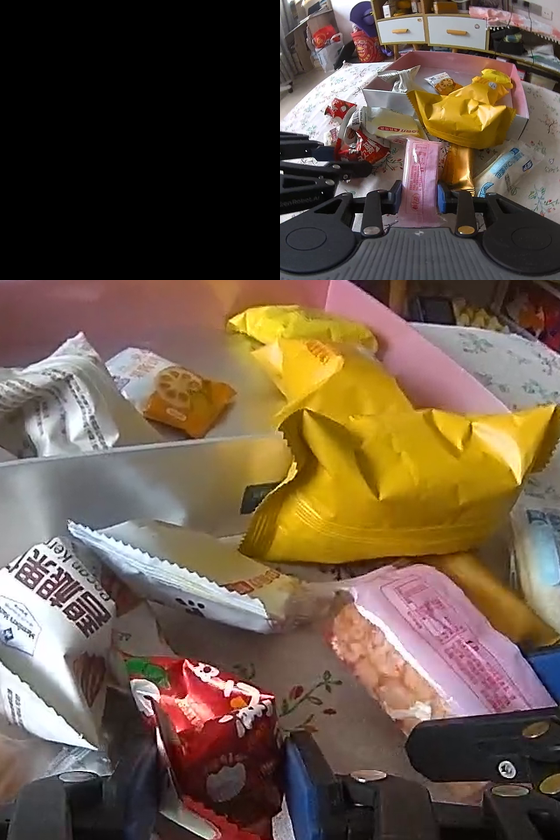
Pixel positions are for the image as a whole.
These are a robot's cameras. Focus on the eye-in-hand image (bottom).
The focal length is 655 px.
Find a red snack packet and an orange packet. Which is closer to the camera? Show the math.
Red snack packet: pixel (219, 748), depth ≈ 13.6 cm
Orange packet: pixel (181, 399), depth ≈ 30.2 cm
Compare the depths: 13.6 < 30.2
Closer to the camera: red snack packet
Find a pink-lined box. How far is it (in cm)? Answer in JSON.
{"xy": [88, 495], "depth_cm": 21.6}
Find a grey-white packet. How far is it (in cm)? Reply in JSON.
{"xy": [42, 407], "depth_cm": 23.4}
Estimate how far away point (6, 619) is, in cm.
16.8
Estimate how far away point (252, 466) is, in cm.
23.1
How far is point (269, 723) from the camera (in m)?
0.141
